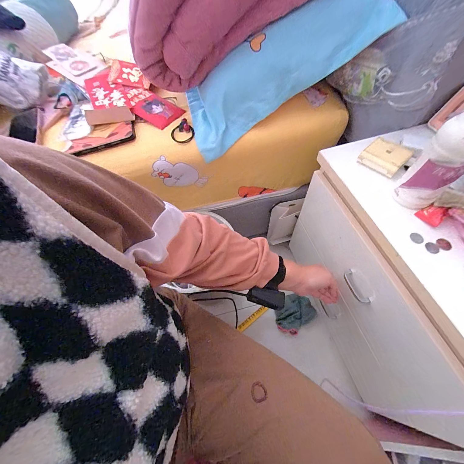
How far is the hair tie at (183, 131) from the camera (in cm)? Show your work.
Endpoints: (174, 142), (191, 125)
Physical span ≈ 5.5 cm
Span in pixels = √((191 − 174)² + (142 − 125)²) = 24 px
Focal length ≈ 210 px
Depth = focal length × physical span ÷ span in pixels = 210 × 5.5 ÷ 24 = 48.1 cm
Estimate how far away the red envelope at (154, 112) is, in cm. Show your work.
Endpoints: (131, 109), (185, 111)
Physical span ≈ 13.5 cm
Span in pixels = √((185 − 131)² + (111 − 109)²) = 54 px
Depth = focal length × physical span ÷ span in pixels = 210 × 13.5 ÷ 54 = 52.5 cm
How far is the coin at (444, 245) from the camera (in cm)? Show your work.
Endpoints: (436, 241), (451, 248)
Physical span ≈ 2.6 cm
Span in pixels = √((451 − 436)² + (248 − 241)²) = 17 px
Depth = focal length × physical span ÷ span in pixels = 210 × 2.6 ÷ 17 = 32.1 cm
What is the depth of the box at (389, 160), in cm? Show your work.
Endpoints: (357, 160), (413, 153)
Physical span ≈ 10.9 cm
Span in pixels = √((413 − 357)² + (160 − 153)²) = 56 px
Depth = focal length × physical span ÷ span in pixels = 210 × 10.9 ÷ 56 = 40.9 cm
